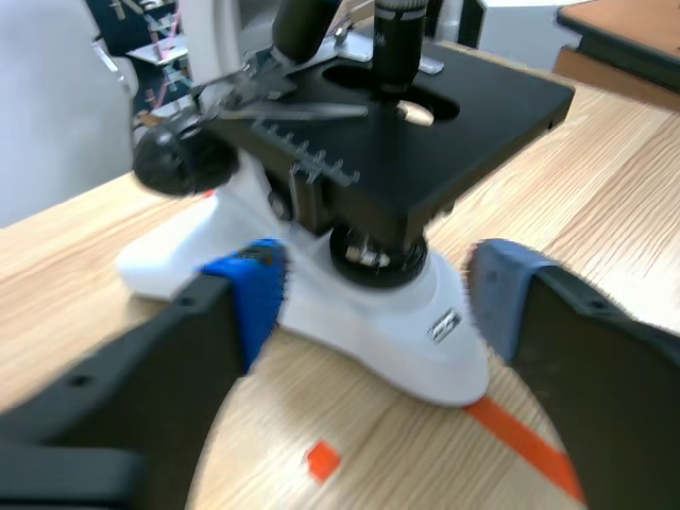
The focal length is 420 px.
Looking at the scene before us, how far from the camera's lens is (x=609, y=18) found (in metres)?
0.82

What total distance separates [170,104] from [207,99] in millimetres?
1119

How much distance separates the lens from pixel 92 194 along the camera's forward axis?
45.7 cm

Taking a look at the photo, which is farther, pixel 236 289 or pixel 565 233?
pixel 565 233

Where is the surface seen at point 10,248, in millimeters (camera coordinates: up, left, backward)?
(14, 322, -399)

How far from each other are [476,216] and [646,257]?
0.507 feet

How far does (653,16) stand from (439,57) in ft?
2.95

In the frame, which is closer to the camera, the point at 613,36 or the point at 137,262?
the point at 137,262

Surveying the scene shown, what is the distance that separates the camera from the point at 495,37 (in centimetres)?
166.5

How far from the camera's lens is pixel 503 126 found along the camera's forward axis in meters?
0.18

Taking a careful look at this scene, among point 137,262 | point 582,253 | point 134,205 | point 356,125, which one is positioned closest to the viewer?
point 356,125

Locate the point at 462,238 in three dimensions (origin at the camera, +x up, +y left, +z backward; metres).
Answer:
(0.023, -0.113, -0.398)

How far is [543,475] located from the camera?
0.833 feet

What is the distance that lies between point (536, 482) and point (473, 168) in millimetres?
205

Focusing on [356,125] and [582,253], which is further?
[582,253]

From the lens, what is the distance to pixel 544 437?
0.884 ft

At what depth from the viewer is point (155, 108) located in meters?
1.15

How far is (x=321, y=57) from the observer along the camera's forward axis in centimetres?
22.9

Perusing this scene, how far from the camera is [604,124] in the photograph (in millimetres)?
538

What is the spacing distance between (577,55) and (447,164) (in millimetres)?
901

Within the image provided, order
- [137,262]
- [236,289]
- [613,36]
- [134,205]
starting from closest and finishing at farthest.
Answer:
[236,289] → [137,262] → [134,205] → [613,36]

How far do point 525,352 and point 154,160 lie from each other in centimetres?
23.4

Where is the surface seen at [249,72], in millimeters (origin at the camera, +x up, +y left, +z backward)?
(99, 49, -215)
